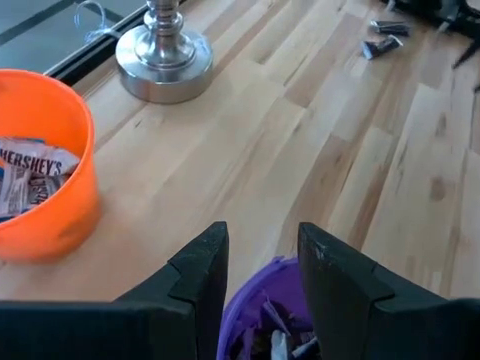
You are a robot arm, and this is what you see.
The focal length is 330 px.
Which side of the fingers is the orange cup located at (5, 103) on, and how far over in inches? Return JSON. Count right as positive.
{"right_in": -8.4}
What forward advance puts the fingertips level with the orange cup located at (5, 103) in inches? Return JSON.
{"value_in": 7.5}
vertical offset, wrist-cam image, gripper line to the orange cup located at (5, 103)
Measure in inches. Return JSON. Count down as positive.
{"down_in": -1.0}
